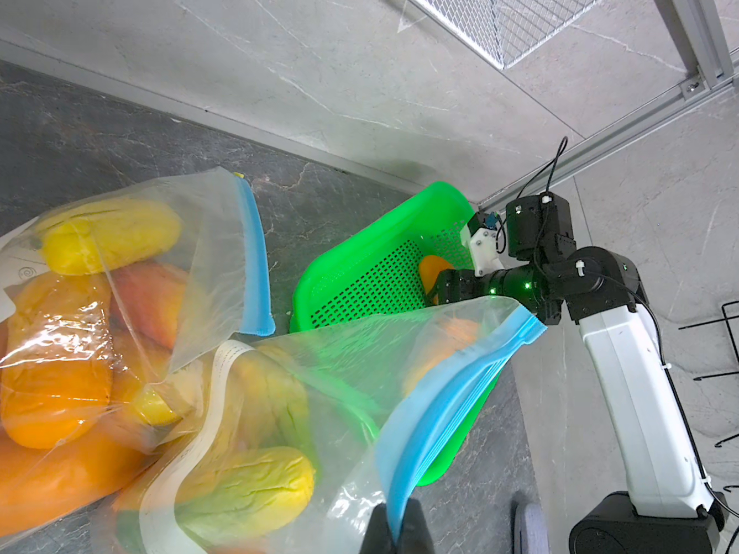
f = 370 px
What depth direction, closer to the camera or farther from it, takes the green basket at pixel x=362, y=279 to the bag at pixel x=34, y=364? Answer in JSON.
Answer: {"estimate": "closer"}
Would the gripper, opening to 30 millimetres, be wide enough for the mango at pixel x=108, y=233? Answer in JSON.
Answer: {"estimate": false}
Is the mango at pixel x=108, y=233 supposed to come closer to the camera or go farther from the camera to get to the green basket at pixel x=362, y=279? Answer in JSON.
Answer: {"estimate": "farther"}
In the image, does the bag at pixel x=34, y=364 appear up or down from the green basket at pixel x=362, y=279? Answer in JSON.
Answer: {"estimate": "down"}
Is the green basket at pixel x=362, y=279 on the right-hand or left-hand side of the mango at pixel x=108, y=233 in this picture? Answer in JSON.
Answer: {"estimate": "right"}
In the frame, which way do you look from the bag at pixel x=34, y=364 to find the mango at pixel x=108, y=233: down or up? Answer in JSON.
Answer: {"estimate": "up"}
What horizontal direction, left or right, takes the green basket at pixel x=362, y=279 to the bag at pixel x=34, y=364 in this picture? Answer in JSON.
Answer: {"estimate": "left"}
